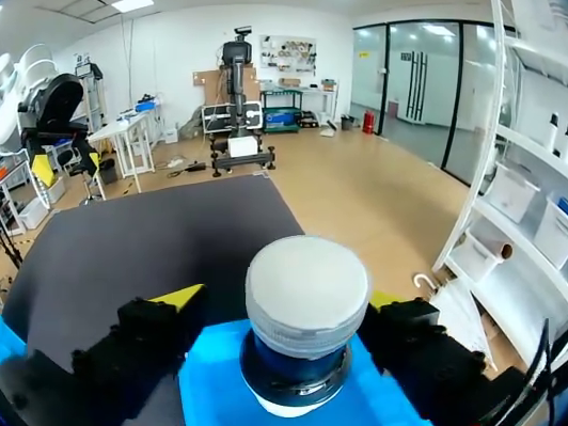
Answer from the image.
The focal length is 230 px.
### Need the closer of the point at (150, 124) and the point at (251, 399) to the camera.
The nearer one is the point at (251, 399).

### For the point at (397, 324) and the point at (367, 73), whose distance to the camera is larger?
Probably the point at (367, 73).

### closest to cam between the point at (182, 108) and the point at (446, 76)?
The nearer one is the point at (446, 76).

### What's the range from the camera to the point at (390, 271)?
Approximately 1.29 m.

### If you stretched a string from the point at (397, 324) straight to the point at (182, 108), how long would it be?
Best guess: 4.28 m.

